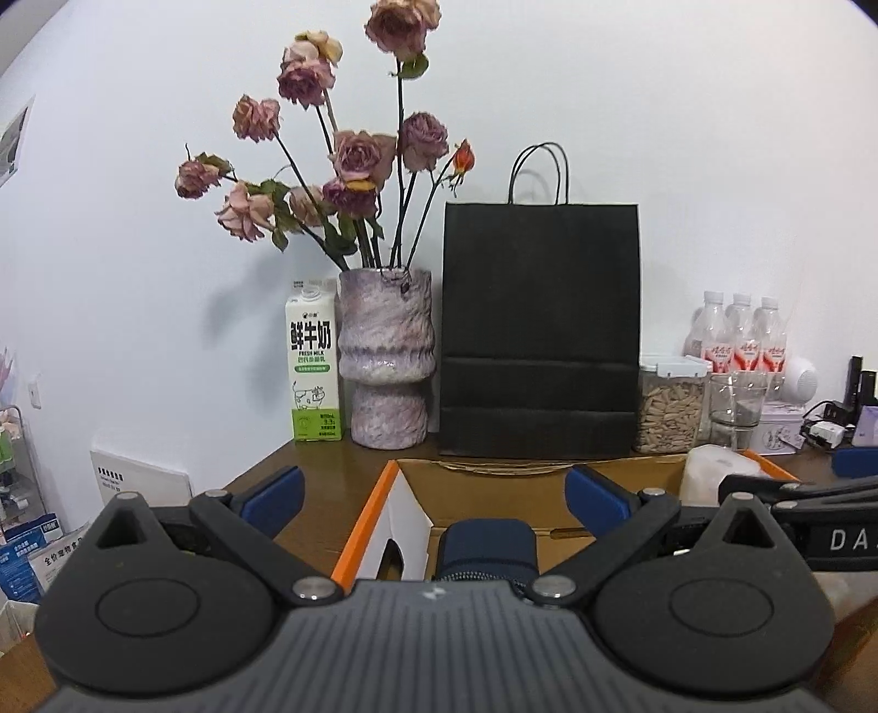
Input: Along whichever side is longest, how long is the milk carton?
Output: Looks like 9.3 in.
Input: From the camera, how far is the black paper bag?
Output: It's roughly 19.6 in from the lens.
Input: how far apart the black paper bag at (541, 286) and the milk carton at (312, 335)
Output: Straight line: 12.7 in.
